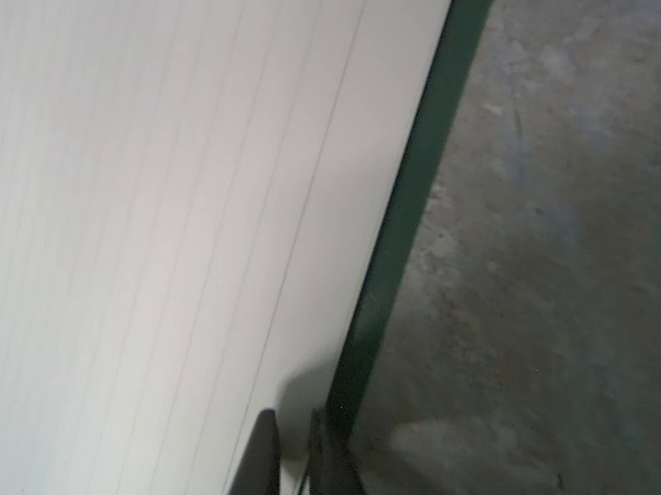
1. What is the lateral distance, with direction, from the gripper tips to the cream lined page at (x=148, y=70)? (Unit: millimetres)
38 to the left
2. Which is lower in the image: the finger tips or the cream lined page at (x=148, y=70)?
the finger tips
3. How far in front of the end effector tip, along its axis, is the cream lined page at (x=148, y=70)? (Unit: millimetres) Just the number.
56
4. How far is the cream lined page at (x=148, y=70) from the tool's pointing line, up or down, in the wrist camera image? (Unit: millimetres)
61 up
